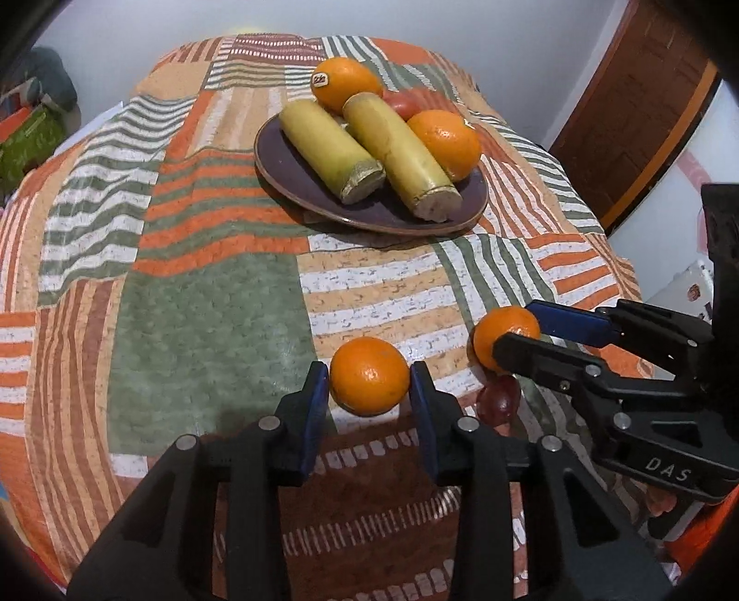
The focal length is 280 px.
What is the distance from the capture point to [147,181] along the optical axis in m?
0.15

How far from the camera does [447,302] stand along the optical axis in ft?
0.52

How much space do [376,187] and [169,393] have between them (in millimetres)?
169

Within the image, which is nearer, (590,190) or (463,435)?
(463,435)

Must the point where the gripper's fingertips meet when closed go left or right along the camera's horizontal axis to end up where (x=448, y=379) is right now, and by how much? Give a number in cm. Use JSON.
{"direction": "right", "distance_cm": 3.9}

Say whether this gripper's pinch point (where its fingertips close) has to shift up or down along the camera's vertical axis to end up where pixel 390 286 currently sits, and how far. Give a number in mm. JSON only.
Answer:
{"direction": "up", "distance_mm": 41}

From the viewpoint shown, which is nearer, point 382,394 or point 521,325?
point 382,394

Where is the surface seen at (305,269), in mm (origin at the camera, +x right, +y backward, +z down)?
(-36, -153, -16)

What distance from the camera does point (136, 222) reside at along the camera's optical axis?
14.0cm

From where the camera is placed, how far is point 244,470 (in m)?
0.06

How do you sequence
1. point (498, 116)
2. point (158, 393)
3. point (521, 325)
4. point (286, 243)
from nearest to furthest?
point (158, 393) → point (521, 325) → point (286, 243) → point (498, 116)

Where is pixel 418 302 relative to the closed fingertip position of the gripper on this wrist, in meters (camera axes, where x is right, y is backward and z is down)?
(0.026, -0.026, -0.033)

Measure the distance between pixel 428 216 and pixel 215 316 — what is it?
0.14m

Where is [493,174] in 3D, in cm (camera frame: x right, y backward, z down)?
(12.9, -25.8, -12.9)

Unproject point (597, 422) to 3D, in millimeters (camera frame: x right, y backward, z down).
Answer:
(74, -64, 41)

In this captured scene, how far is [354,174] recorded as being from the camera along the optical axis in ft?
0.52

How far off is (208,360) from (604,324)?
0.20 m

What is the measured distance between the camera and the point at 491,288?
6.86 inches

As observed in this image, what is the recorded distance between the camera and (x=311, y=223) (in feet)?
0.56

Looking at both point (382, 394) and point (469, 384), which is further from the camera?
point (469, 384)

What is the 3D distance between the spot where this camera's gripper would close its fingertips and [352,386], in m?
0.03

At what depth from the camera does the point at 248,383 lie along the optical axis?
113 millimetres

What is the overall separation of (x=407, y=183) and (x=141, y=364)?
178mm

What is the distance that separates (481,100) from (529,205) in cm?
36.5

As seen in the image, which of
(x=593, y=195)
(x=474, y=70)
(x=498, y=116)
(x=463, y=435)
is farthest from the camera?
(x=593, y=195)

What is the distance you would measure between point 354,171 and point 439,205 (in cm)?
5.7

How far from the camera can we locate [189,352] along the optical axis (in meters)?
0.11
